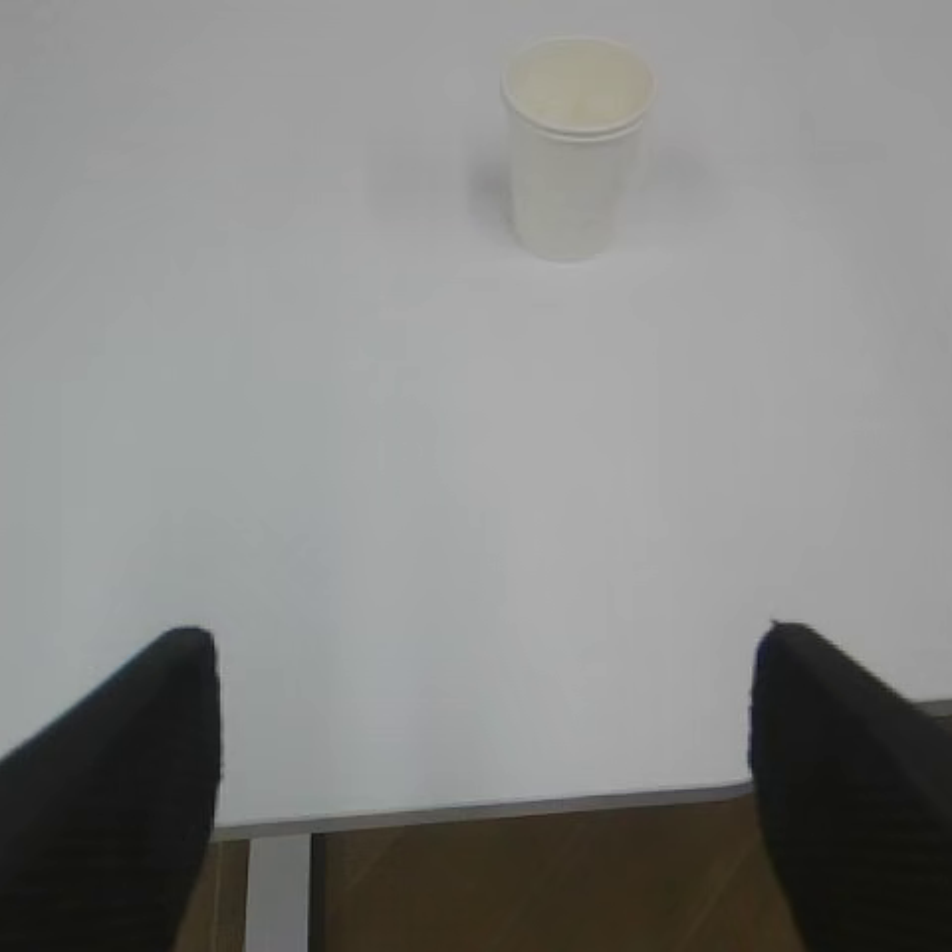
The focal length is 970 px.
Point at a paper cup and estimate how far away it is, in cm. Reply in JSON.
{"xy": [576, 90], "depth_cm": 48.6}
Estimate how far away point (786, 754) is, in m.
0.108
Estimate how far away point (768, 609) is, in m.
0.385
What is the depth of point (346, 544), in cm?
40.4
